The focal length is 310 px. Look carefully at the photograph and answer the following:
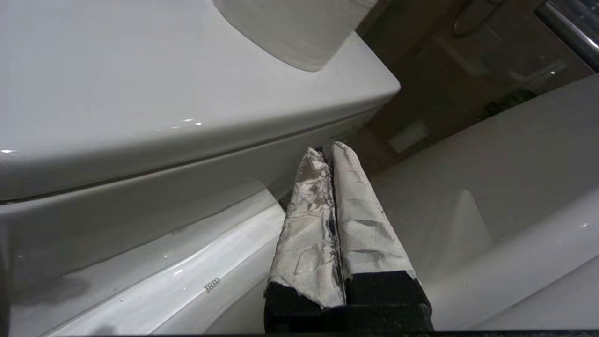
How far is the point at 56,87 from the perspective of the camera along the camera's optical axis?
0.423ft

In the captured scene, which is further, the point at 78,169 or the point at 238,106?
the point at 238,106

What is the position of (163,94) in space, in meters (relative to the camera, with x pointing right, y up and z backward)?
(-0.073, 0.044, -0.163)

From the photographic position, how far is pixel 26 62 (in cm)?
12.6

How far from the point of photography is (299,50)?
263 millimetres

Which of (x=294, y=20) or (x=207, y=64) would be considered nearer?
(x=207, y=64)

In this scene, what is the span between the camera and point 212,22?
23.2 cm

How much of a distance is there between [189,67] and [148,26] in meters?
0.036

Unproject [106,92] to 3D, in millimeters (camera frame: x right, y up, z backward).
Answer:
(-91, 39, -143)

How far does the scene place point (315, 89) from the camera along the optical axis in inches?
10.57

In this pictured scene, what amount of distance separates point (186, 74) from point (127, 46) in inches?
1.30

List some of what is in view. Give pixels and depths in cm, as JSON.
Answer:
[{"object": "white tank", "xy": [141, 107], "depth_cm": 15.0}]

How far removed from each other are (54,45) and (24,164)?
0.060 meters

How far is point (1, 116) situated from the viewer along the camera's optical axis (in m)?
0.112

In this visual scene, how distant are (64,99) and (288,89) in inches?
5.97

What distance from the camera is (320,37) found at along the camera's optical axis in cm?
26.1

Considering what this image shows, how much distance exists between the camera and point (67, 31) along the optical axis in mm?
147
